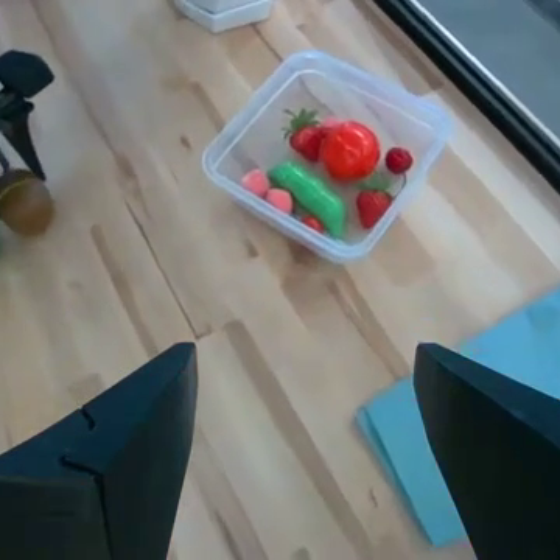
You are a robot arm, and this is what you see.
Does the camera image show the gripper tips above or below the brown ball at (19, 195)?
Below

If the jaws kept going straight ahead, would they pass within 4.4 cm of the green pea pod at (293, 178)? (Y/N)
Y

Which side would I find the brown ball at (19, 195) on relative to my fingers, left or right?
Left

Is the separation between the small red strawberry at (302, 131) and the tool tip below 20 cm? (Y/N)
N

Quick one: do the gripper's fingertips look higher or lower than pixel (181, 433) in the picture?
Higher

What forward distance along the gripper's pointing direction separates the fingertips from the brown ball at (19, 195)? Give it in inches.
15 in

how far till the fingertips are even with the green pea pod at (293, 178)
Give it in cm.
37 cm

